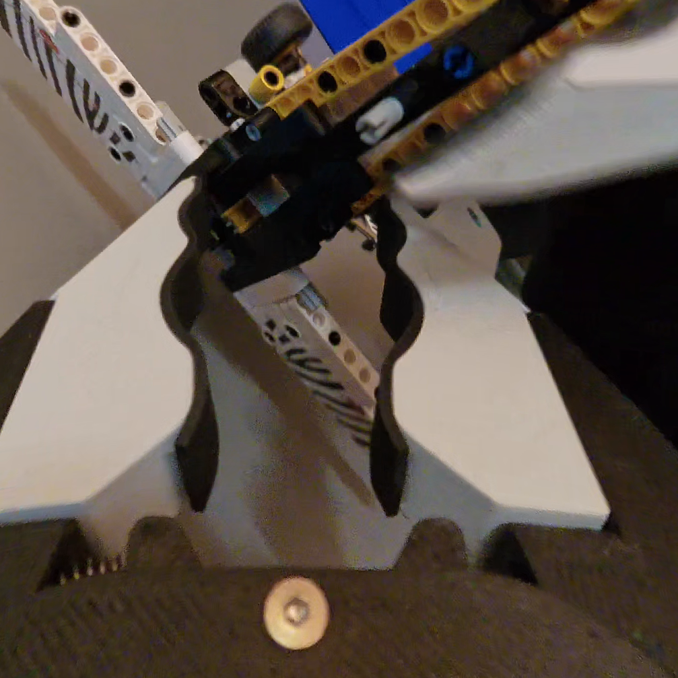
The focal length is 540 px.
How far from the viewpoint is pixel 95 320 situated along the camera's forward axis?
0.287ft

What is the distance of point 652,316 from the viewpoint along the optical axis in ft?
0.962

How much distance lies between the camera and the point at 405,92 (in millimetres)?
90

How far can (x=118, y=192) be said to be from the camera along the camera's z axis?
0.723 feet
